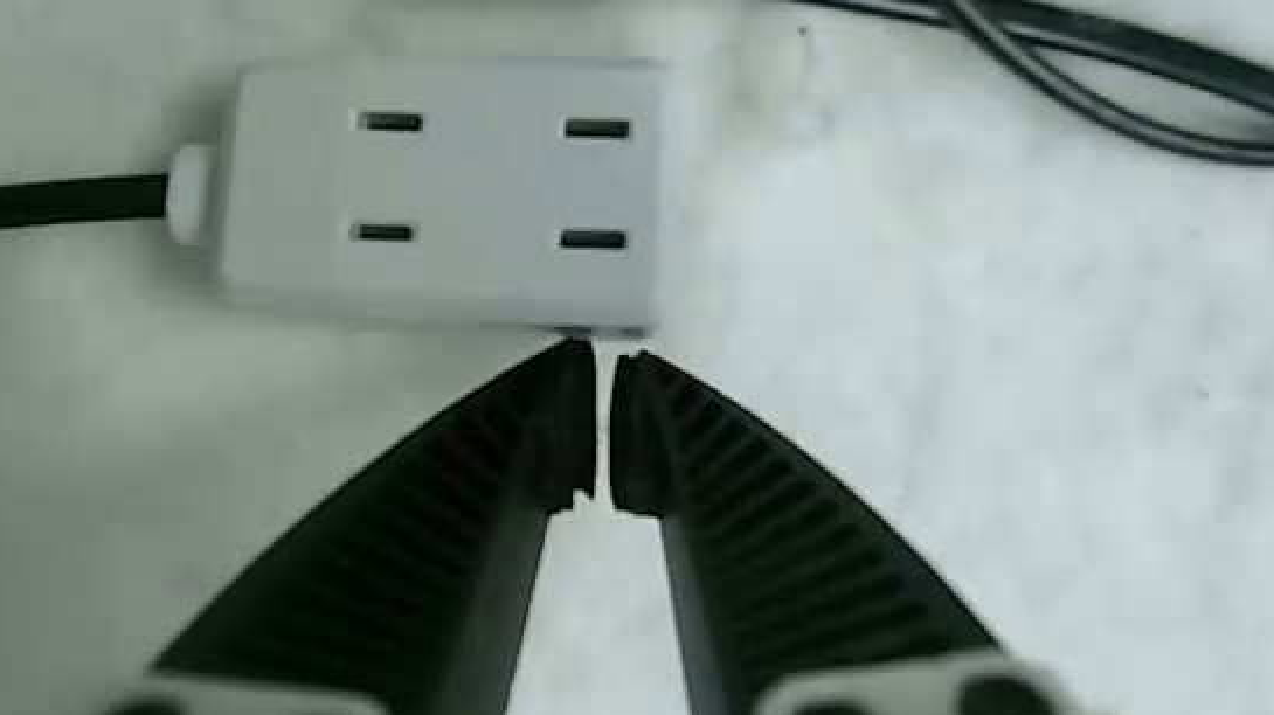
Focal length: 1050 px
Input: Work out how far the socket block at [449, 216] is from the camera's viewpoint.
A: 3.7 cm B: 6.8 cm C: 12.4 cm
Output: C
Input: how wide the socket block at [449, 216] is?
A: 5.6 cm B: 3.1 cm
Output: B
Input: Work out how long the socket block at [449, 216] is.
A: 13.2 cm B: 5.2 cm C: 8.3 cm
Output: B
